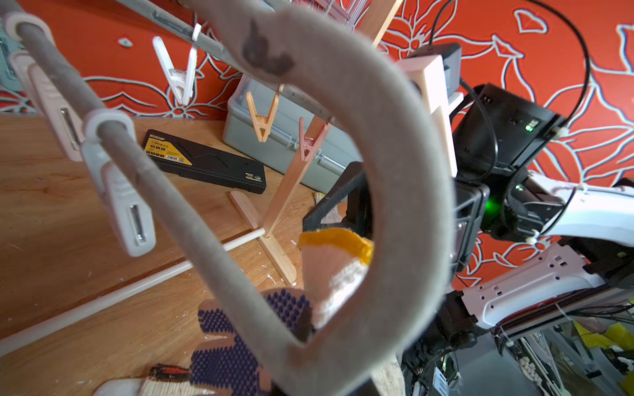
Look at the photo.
Of the white rod near x=103, y=298 and the black case near x=205, y=161, the one sitting further away is the black case.
Of the spot at x=296, y=310 and the spot at x=83, y=217, the one sitting further away is the spot at x=83, y=217.
Of the spot at x=153, y=173 and the spot at x=63, y=246, the one sitting further away is the spot at x=63, y=246.
Of the spot at x=426, y=354 and the spot at x=159, y=350, the one sitting further away is the spot at x=426, y=354.
In camera coordinates, the spot at x=527, y=87 has a depth of 56.5 cm.
